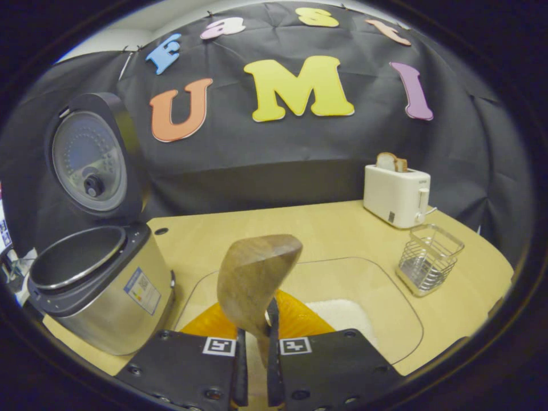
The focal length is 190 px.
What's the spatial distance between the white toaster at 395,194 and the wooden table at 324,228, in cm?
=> The distance is about 22.8cm.
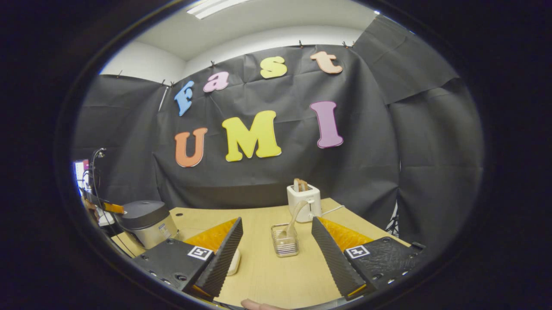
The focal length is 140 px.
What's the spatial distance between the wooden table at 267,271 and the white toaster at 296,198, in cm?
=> The distance is about 35.7cm.
